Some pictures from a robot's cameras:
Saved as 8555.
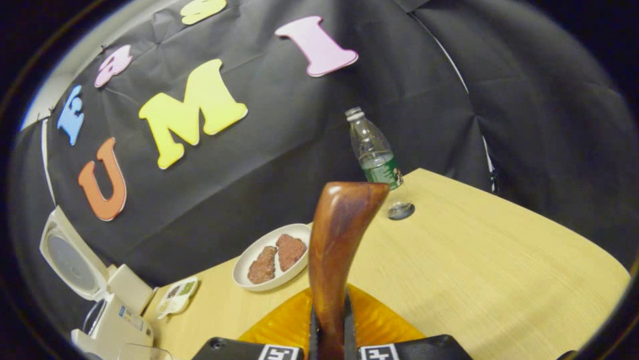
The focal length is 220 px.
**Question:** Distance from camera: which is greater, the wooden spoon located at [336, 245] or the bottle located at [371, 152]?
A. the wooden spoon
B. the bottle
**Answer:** B

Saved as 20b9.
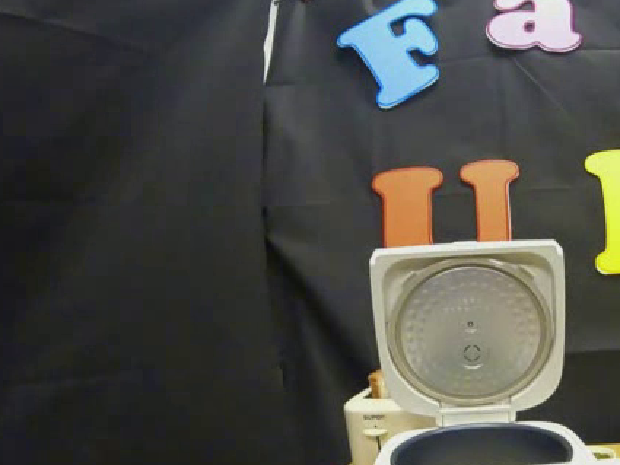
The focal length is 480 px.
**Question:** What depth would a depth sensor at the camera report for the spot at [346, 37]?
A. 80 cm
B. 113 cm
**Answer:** B

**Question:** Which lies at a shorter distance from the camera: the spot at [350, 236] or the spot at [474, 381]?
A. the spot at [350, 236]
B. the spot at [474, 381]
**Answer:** B

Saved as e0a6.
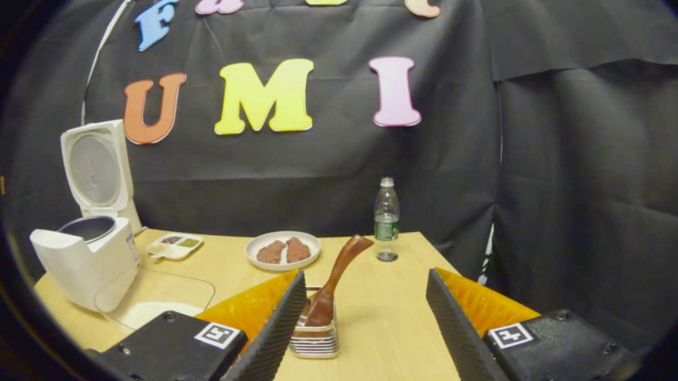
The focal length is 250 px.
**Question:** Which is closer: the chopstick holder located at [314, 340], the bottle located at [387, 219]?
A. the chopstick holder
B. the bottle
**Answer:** A

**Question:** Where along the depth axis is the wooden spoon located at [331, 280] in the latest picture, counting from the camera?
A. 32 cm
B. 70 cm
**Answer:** A

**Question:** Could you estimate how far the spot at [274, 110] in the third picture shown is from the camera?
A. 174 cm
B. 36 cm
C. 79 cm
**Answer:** C

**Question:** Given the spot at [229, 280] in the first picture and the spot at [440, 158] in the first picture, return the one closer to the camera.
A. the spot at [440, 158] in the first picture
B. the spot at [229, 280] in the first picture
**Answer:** B

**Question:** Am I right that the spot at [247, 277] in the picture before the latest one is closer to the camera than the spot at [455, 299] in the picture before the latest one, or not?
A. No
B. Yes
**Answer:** A

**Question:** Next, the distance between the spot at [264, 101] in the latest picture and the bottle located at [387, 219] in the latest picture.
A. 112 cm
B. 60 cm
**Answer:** B

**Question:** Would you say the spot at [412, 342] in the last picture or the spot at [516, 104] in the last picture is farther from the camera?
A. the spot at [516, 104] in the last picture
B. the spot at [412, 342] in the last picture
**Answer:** A

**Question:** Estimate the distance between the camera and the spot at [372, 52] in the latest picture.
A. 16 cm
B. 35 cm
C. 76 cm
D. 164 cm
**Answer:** C

